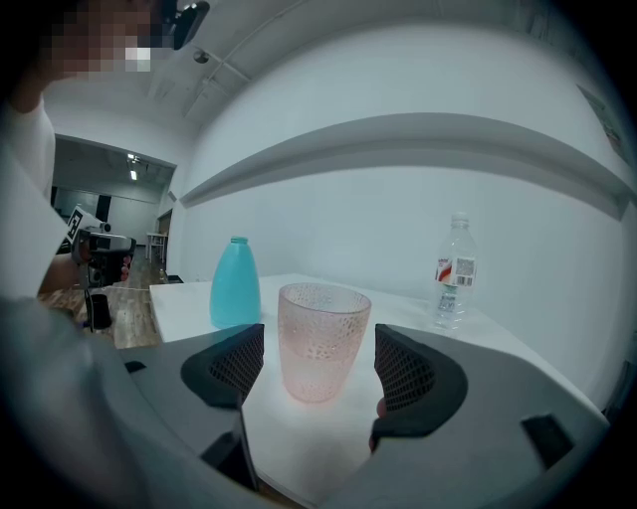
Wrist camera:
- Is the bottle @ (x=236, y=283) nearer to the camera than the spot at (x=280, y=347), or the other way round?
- the spot at (x=280, y=347)
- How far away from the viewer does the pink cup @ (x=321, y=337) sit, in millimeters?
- approximately 90 millimeters
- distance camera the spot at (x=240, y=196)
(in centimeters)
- approximately 121.2 centimeters
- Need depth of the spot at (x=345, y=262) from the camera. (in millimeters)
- approximately 702 millimeters
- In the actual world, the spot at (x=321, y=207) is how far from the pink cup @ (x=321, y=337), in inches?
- approximately 29.8 inches
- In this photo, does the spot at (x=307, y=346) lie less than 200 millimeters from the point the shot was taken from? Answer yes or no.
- yes
